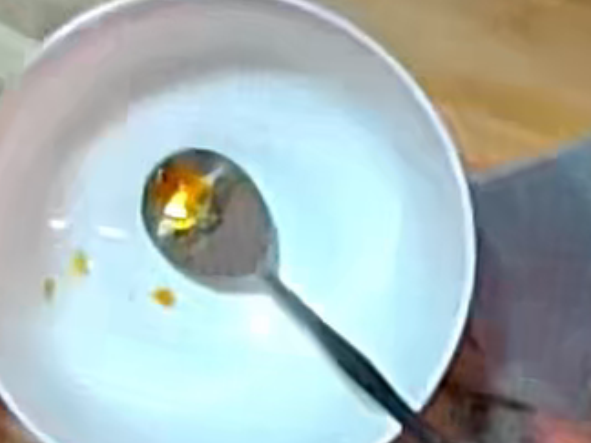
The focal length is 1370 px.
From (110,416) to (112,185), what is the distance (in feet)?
0.264

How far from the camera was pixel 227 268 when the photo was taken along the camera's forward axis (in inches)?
18.38

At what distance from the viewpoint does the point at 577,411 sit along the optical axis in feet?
1.540

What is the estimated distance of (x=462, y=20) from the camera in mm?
505

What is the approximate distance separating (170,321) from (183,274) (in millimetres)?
17

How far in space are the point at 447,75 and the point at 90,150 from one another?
0.136 meters

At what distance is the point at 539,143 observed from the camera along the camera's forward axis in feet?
1.656

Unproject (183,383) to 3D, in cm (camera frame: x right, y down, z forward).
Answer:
(-3.9, 5.6, 47.2)

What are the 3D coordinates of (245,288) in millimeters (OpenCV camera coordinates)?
(-17, 23, 467)

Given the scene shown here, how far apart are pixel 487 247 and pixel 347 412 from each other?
7.6 centimetres

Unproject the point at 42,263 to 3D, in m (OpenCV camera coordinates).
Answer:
(-0.085, 0.014, 0.459)

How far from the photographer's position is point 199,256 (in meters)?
0.467

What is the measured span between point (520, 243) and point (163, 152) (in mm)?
129

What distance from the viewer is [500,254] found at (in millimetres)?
484

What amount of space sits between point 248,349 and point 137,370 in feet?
0.129

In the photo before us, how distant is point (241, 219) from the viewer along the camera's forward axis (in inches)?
18.29

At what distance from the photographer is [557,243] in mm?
486

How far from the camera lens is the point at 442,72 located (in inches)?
19.86
